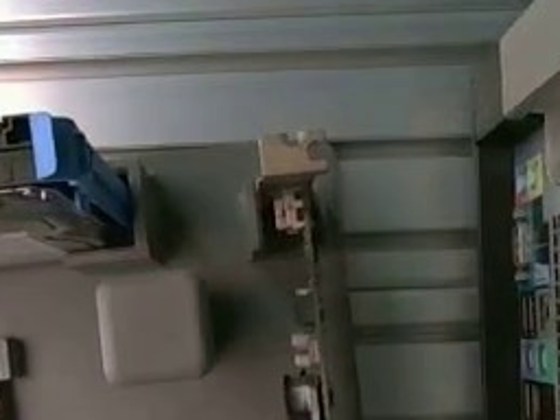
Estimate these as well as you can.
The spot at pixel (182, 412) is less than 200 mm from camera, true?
nope
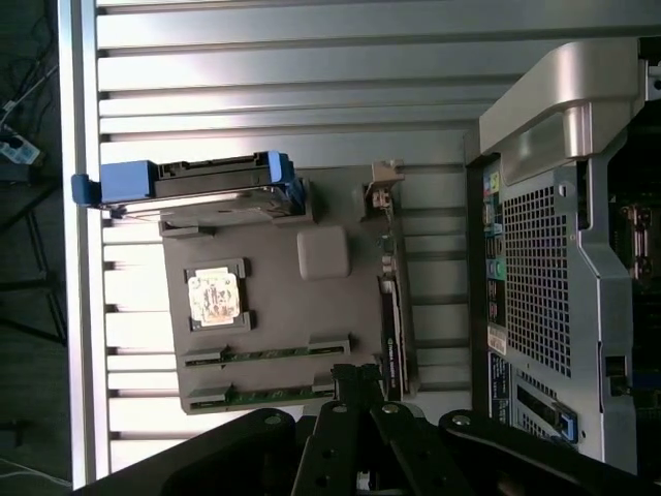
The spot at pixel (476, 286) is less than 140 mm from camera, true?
nope
